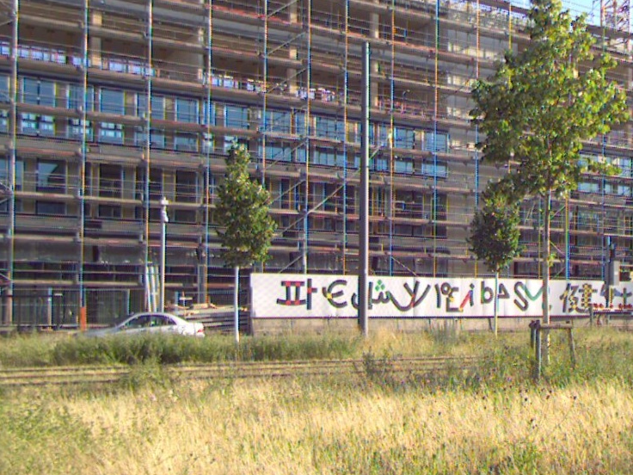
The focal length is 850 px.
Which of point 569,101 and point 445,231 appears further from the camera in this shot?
point 445,231

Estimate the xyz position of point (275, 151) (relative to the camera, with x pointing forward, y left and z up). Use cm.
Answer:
(4946, 219, 468)

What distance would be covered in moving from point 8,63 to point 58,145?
426 cm

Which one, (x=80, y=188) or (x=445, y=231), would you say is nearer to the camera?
(x=80, y=188)

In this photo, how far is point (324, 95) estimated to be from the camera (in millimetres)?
48921

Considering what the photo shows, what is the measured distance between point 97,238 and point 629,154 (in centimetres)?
3671

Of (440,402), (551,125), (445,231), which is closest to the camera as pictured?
(440,402)

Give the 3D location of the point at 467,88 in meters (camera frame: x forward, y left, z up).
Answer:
(13.50, -2.44, 2.30)

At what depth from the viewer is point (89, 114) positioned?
148 feet

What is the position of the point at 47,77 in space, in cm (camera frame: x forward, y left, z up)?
(4269, 1259, 729)

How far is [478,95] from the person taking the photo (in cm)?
1307

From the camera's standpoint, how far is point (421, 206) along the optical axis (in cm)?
5291

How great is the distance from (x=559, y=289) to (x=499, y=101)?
124 ft

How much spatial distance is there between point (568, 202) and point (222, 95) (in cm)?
2520

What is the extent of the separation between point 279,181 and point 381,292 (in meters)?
8.49

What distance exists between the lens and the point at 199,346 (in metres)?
21.2

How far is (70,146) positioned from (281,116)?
1222 centimetres

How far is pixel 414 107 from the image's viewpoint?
51296mm

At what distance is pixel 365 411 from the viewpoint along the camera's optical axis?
8.97m

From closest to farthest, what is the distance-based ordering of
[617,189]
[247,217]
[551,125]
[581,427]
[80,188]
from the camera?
[581,427], [551,125], [247,217], [80,188], [617,189]

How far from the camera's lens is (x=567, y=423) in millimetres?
6993

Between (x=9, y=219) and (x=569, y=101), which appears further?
(x=9, y=219)

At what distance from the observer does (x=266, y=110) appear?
48.4m
